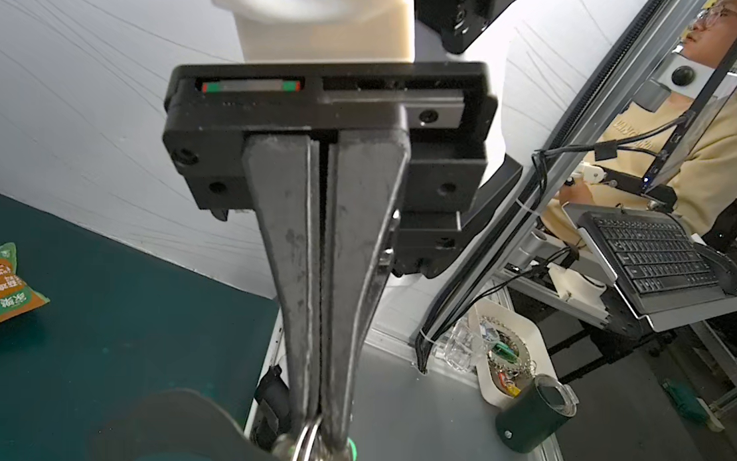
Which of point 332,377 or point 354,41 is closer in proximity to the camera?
point 332,377

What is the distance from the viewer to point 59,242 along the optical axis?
68.7 cm

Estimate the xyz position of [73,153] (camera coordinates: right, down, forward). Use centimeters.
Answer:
(-50.2, -12.1, 72.9)

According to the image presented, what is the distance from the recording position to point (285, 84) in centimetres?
13.9

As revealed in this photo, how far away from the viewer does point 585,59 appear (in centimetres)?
64.0

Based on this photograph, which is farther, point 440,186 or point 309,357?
point 440,186

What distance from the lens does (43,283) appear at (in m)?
0.617

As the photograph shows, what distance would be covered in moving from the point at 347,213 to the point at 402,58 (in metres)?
0.049

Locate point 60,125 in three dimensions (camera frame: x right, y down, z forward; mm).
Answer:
(-506, -160, 707)

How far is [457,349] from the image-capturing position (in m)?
0.906

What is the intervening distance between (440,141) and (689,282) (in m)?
0.727

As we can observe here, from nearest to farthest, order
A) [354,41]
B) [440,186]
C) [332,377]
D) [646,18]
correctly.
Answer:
1. [332,377]
2. [354,41]
3. [440,186]
4. [646,18]

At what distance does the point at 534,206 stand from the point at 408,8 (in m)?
0.624

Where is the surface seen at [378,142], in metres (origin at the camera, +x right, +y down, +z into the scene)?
(0.002, -0.023, 0.131)

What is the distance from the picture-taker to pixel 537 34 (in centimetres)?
62.5

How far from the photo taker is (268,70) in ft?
0.460

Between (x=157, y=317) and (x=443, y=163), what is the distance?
641mm

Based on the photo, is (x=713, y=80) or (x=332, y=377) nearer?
(x=332, y=377)

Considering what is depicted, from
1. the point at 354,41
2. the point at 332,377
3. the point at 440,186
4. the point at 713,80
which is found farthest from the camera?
the point at 713,80

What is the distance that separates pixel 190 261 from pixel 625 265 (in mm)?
706

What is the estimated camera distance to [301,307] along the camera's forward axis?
117mm

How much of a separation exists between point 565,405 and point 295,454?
0.766 m

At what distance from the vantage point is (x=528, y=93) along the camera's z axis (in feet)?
2.168
